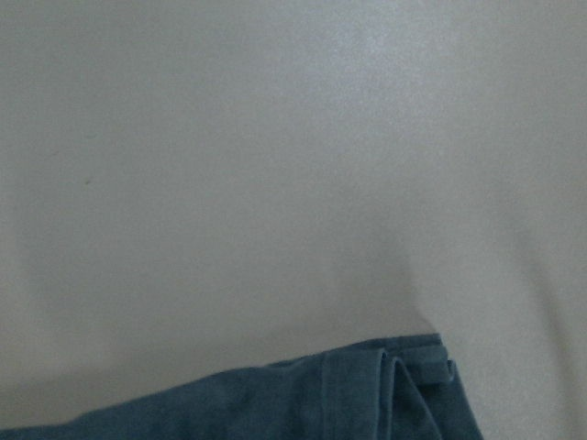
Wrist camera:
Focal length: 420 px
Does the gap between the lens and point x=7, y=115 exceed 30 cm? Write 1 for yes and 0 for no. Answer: 0
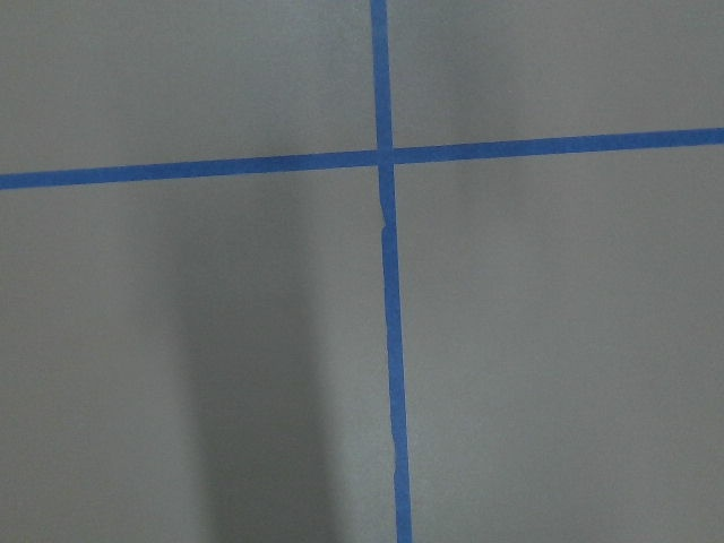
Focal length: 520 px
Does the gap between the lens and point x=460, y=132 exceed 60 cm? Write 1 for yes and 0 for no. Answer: 0
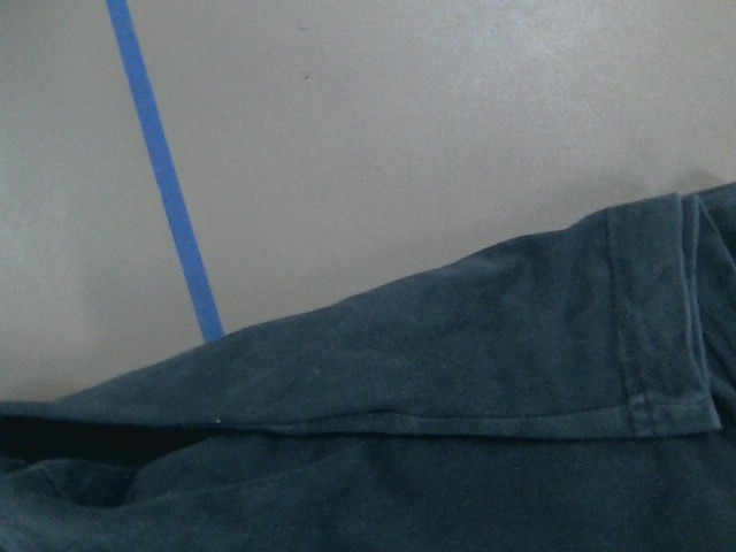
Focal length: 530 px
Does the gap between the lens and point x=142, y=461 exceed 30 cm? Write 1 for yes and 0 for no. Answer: 0
